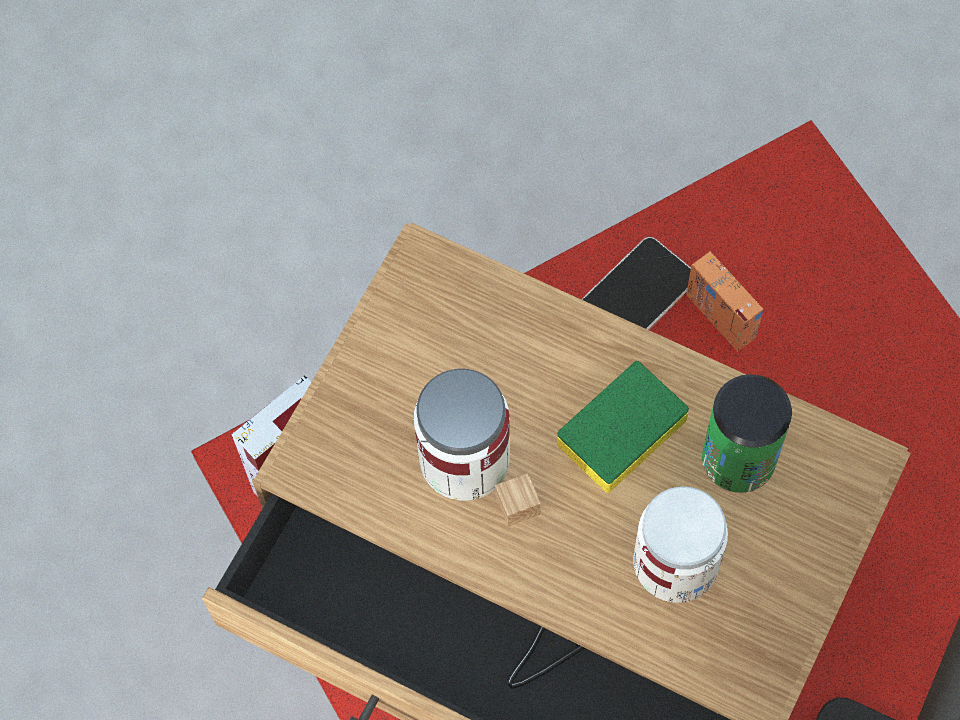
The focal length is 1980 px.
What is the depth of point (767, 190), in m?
2.220
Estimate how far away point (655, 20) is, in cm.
302.9
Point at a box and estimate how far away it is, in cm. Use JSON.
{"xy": [724, 301], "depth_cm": 208.4}
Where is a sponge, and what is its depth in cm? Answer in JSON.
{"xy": [622, 426], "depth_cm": 175.2}
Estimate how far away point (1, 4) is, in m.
3.065
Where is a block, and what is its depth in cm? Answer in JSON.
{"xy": [518, 499], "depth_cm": 172.6}
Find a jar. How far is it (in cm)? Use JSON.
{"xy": [680, 544], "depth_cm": 162.9}
